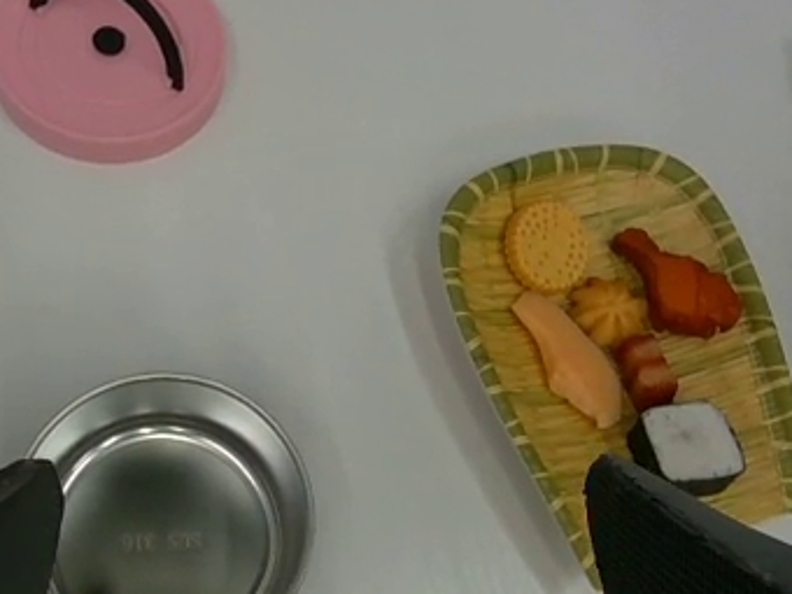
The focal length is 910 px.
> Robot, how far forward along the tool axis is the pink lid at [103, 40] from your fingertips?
approx. 0.344 m
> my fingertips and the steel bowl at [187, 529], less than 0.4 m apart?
yes
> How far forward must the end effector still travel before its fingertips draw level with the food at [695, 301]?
approx. 0.234 m
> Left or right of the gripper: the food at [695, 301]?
right
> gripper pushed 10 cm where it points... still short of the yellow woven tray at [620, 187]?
yes
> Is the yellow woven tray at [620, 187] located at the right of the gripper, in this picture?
yes
